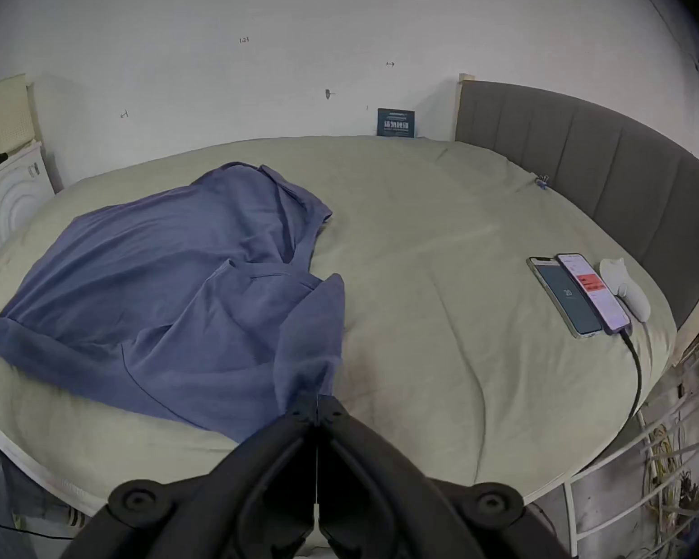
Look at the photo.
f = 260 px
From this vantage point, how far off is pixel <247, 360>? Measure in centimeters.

Depth: 16.4 centimeters.

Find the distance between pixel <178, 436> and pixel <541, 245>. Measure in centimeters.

Somewhere around 53.0 centimeters.

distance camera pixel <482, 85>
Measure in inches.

It's about 28.8 inches away.

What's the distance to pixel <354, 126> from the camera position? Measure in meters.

1.020 meters.

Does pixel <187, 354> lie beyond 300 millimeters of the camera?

No

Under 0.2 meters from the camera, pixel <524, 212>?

No

